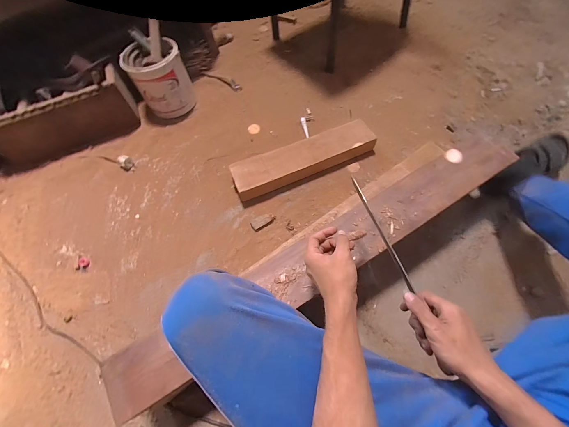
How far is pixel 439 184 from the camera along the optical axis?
0.615 m

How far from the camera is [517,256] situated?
0.730m

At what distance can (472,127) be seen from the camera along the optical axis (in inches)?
37.33

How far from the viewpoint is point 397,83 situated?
3.516 ft

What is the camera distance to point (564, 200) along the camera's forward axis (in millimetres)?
548

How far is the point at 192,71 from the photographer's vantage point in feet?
3.501

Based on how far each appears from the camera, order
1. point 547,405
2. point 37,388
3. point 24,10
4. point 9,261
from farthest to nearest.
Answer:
point 24,10
point 9,261
point 37,388
point 547,405

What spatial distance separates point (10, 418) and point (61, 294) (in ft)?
0.964

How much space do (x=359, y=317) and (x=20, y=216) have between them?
3.594 feet

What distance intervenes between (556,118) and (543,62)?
0.319 metres

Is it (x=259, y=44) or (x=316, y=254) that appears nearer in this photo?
(x=316, y=254)

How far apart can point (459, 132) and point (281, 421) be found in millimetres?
1047

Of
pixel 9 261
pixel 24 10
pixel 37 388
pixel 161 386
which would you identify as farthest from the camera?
pixel 24 10

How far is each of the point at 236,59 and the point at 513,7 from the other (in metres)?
1.345

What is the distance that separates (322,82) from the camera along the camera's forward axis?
1.065m

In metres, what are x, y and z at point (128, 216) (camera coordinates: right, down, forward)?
(-0.492, 0.008, 0.822)

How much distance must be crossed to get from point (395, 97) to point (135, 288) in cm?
110.0

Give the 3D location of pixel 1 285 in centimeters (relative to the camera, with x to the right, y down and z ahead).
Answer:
(-81.7, 20.9, 75.2)

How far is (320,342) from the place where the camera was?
1.112 ft

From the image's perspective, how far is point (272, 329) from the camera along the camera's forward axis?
12.79 inches

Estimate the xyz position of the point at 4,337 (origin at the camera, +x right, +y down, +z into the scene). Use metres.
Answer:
(-0.756, 0.334, 0.704)

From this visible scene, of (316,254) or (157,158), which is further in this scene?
(157,158)

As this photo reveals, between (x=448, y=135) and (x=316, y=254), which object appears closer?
(x=316, y=254)
